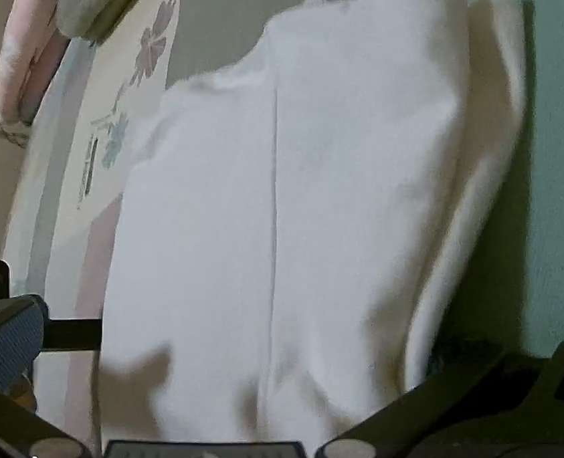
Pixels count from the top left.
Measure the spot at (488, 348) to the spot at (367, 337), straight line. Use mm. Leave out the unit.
31

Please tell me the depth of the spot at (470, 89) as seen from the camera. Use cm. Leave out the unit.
12.3

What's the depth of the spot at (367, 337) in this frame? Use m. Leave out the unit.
0.116

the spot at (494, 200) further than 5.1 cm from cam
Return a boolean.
true

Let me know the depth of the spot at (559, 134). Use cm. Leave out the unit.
10.9

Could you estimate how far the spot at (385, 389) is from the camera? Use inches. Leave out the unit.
4.3

